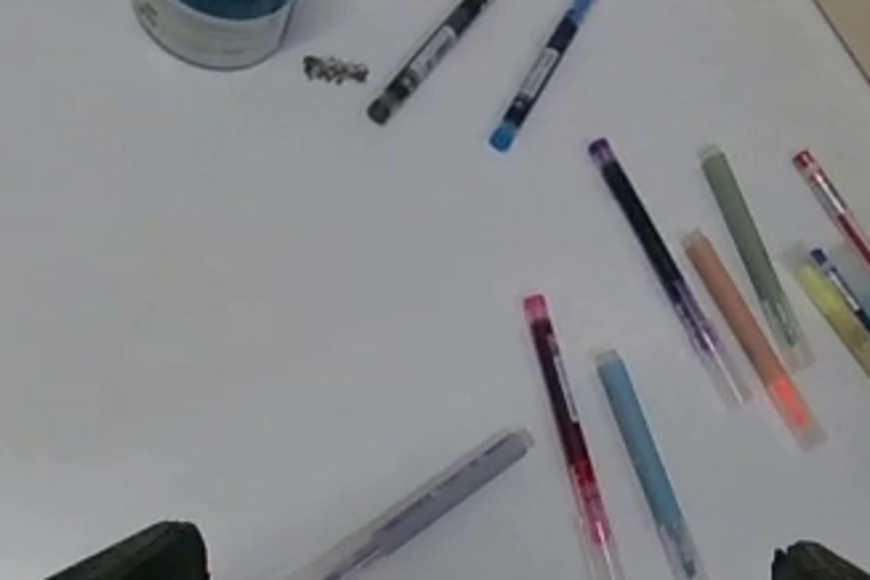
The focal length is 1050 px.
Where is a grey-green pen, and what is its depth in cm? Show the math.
Position in the image: (751, 256)
Edges: (710, 151), (800, 364)
Size in the image = sqrt((800 - 710)^2 + (364 - 151)^2) = 231 px
Physical size ≈ 11.4 cm
Distance = focal length * physical size / size in the image = 1050 * 11.4 / 231 = 51.8 cm
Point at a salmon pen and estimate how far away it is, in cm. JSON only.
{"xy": [746, 341], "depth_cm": 49.9}
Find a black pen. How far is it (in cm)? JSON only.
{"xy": [445, 38], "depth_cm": 46.7}
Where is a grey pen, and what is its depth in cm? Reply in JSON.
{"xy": [405, 517], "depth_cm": 41.6}
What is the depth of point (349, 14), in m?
0.459
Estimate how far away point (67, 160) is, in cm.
39.8
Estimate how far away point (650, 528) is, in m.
0.462
